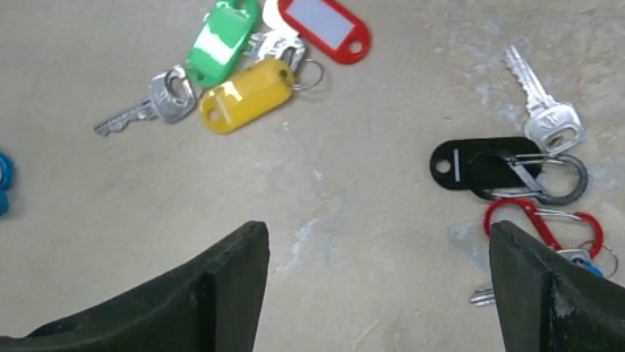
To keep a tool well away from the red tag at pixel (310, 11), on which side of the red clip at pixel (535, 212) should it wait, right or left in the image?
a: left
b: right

b: right

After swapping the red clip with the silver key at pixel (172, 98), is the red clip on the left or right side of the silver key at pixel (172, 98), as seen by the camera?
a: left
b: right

a: left

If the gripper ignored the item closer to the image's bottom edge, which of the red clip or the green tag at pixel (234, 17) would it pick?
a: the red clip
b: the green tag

b: the green tag

